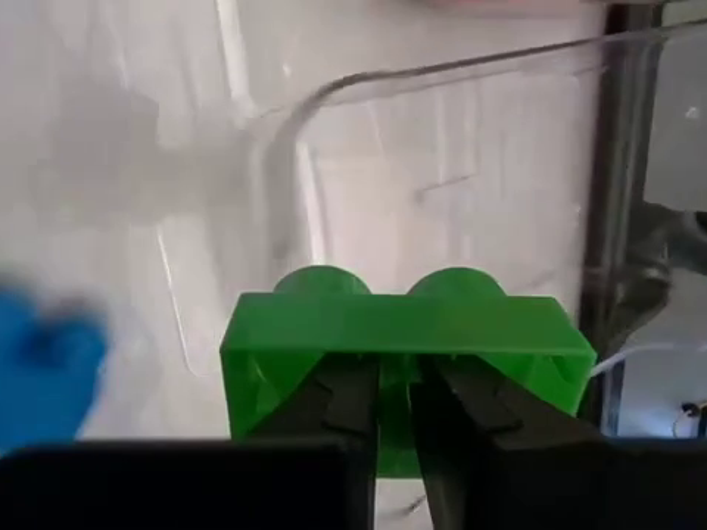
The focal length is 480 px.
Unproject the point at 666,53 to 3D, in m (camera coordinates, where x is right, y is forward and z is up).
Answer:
(0.234, 0.359, 0.158)

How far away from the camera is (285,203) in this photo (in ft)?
0.822

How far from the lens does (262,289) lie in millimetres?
257

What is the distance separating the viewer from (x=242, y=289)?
9.92 inches

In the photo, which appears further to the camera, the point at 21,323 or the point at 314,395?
the point at 21,323

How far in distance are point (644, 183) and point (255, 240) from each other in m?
0.317

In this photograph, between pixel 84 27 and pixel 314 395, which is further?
pixel 84 27

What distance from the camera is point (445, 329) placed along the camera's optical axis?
93 mm

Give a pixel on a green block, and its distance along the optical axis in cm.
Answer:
(405, 365), 9.0 cm

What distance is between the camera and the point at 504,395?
69 mm

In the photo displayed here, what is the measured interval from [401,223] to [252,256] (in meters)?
0.091

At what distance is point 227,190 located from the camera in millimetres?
236

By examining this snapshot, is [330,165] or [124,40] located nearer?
[124,40]

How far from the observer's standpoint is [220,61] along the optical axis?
219 mm

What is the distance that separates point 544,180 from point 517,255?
2.10 inches

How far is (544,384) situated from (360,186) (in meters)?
0.188

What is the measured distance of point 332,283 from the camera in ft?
0.375

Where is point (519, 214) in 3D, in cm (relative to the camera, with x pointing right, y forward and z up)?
(11.1, 32.3, 3.4)
